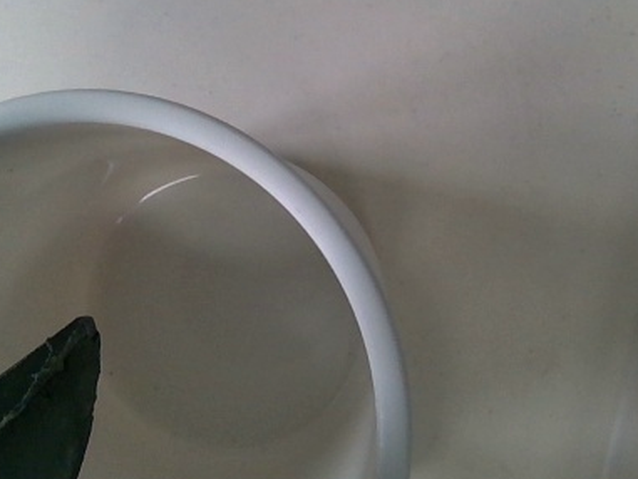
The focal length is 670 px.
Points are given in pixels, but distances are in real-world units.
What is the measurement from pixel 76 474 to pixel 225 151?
0.164 ft

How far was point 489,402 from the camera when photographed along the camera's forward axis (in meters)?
0.174

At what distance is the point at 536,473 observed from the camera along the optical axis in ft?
0.571

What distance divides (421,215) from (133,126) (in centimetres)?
9.8

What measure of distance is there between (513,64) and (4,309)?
13.3 centimetres

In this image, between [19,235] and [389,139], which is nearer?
[19,235]

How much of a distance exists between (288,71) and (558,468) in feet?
0.407

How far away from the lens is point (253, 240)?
0.584 ft

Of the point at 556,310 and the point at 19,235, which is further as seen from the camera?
the point at 556,310

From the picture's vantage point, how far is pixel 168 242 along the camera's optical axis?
18.0cm

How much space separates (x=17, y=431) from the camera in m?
0.078

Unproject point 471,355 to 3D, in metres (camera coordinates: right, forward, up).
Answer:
(0.039, 0.174, -0.030)

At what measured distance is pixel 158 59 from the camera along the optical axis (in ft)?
0.587

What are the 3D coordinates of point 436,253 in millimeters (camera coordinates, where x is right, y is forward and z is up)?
(30, 174, -3)

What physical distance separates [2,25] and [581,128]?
160 mm

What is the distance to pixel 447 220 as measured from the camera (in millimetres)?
173

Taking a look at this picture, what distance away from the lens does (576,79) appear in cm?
16.7

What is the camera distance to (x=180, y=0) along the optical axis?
0.177 metres

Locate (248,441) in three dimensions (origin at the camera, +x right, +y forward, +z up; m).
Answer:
(-0.018, 0.180, -0.053)

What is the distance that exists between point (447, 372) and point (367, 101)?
0.074 meters

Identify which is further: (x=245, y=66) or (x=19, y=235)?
(x=245, y=66)
